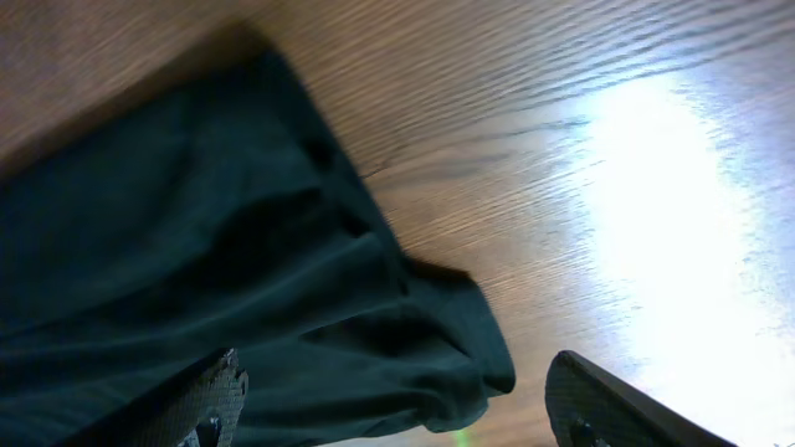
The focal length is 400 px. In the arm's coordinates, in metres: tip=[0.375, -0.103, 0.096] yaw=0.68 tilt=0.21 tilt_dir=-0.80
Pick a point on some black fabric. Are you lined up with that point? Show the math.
Black fabric: at (196, 241)
Spot straight below the gripper: (391, 159)
Gap right in the picture ~ -0.090 m
Gap up in the picture ~ -0.035 m
Picture right, in the arm's axes = (cos(yaw), sin(yaw)) = (cos(0.68), sin(0.68)) = (0.778, 0.629)
Picture up, in the arm's axes = (-sin(yaw), cos(yaw)) = (-0.629, 0.778)
Move = gap right * picture right + gap up * picture up = -0.090 * (0.778, 0.629) + (-0.035) * (-0.629, 0.778) = (-0.048, -0.084) m
Goal = tip + move = (0.375, -0.103) + (-0.048, -0.084) = (0.327, -0.187) m
Distance to move = sqrt((-0.048)**2 + (-0.084)**2) = 0.097 m
Lined up (within 0.02 m)? 0.097 >= 0.02, so no
